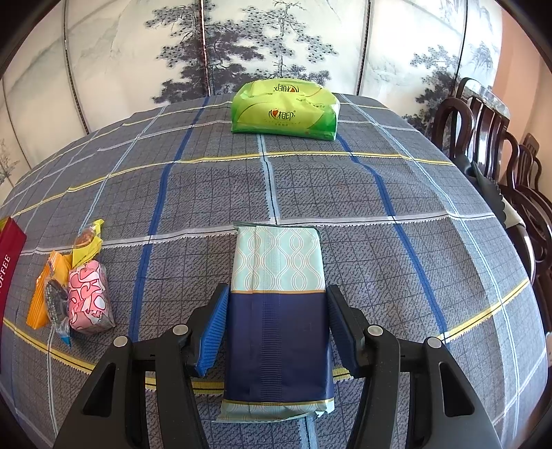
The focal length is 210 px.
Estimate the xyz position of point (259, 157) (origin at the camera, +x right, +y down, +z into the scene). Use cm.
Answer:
(-1.8, -8.2, 21.6)

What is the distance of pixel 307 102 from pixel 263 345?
0.253 metres

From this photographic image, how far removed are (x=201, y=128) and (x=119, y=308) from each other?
262mm

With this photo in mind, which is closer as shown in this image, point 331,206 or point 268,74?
point 331,206

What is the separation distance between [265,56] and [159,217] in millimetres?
556

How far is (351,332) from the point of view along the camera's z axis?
0.240 feet

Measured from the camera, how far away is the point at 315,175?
0.648 ft

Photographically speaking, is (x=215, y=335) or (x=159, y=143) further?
(x=159, y=143)

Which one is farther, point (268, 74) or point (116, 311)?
point (268, 74)

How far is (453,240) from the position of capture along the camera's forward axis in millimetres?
151

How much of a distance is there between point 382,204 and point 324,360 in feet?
0.475

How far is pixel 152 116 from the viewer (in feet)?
1.117

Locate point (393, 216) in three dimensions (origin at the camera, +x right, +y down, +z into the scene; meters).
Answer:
(0.103, -0.016, 0.167)

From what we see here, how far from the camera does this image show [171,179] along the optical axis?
0.194 m

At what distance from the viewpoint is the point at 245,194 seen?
179 mm

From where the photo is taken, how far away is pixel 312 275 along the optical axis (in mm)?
114

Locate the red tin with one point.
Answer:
[10, 263]

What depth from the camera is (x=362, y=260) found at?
140 mm
